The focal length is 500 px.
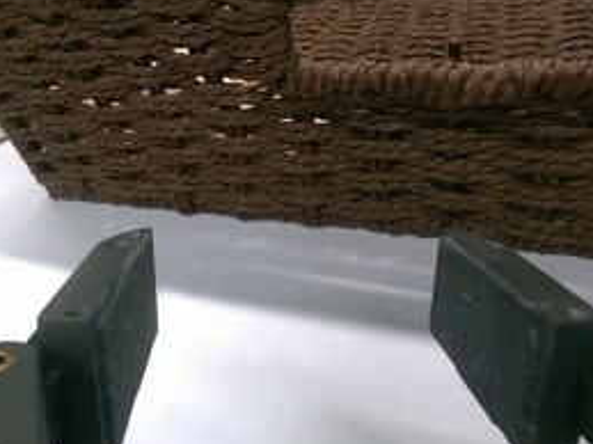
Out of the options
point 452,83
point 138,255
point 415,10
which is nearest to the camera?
point 138,255

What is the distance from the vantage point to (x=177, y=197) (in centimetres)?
20.2

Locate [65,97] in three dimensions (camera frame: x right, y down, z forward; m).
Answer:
(-0.090, -0.049, 0.188)

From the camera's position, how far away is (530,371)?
74 mm

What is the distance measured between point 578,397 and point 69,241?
0.193m

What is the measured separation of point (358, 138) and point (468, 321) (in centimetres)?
8.3

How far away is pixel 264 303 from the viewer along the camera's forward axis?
0.164m

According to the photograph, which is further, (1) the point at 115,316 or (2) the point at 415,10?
(2) the point at 415,10

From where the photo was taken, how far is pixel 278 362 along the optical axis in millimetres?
146

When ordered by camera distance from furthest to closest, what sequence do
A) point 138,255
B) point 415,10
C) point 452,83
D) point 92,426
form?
1. point 415,10
2. point 452,83
3. point 138,255
4. point 92,426

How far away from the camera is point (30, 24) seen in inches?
6.50

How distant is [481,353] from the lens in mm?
88

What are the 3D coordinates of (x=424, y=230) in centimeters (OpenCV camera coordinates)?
(4.3, 0.3, 17.1)

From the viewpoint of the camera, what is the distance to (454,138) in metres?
0.147

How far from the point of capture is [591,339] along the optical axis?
0.072 metres

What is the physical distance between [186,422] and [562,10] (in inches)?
11.30

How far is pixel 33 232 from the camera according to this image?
0.708 feet

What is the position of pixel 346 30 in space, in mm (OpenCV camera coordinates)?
(31, -119, 317)

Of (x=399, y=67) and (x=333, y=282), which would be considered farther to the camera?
(x=333, y=282)

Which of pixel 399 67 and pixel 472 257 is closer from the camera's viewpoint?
pixel 472 257

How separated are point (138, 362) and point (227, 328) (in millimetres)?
73

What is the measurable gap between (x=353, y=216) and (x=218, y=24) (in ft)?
0.252
